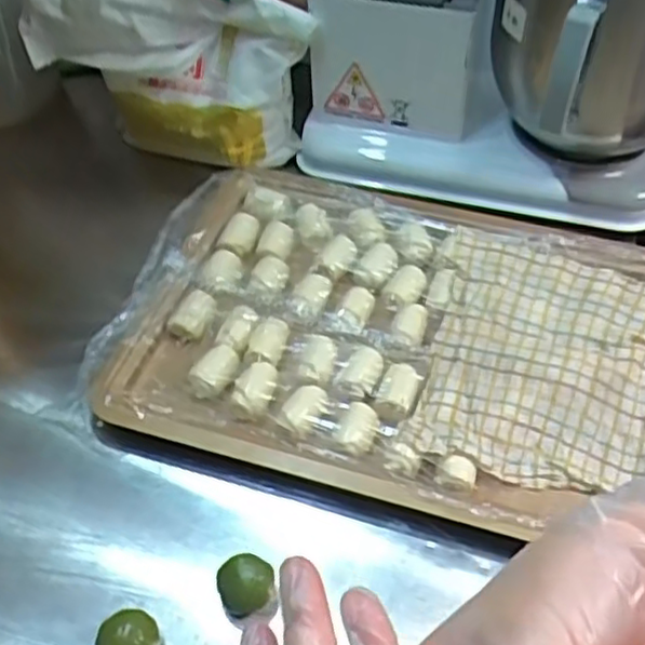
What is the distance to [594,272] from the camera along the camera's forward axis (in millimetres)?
707

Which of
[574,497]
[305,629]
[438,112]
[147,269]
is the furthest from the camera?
[438,112]

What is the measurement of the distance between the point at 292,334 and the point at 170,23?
0.388m

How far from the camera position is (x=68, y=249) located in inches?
45.66

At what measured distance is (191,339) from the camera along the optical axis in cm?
68.8

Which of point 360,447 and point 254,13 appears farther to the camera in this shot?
point 254,13

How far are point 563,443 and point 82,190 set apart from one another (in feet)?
2.523

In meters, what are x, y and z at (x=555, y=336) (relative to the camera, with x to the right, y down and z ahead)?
(0.204, 0.012, 0.650)

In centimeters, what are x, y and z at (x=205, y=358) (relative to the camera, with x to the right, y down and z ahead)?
(-10.0, 3.1, 64.6)

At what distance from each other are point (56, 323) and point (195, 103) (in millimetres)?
290

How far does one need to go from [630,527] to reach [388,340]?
1.416 feet

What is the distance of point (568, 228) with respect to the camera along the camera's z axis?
0.786 metres

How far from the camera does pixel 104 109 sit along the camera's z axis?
1.140 metres

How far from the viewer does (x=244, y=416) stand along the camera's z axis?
2.030 ft

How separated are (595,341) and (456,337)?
0.121 metres

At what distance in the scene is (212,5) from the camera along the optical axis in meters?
0.809

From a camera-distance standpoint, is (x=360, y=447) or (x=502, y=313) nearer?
(x=360, y=447)

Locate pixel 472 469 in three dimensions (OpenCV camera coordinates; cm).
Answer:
(11.5, 11.2, 56.3)

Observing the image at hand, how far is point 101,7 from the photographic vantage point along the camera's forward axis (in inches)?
30.69

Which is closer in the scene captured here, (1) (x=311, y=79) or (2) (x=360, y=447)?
(2) (x=360, y=447)

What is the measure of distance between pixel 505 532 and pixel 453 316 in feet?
0.701

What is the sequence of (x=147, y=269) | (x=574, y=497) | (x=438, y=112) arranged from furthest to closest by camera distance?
(x=438, y=112) → (x=147, y=269) → (x=574, y=497)

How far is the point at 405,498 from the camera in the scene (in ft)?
1.795
